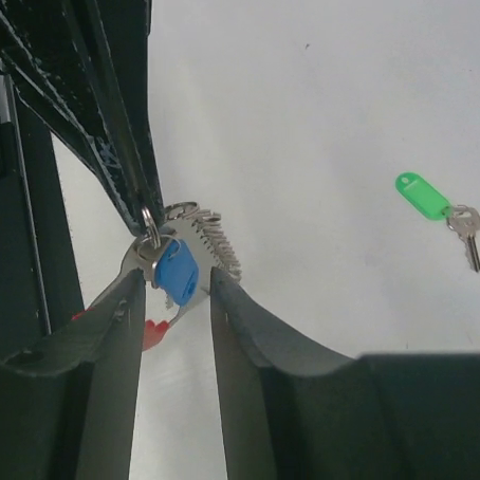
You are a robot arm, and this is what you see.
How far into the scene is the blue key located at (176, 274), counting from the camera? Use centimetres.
~17 cm
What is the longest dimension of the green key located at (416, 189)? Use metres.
~0.05 m
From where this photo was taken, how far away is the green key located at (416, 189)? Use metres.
~0.33 m
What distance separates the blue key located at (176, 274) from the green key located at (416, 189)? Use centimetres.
~26 cm
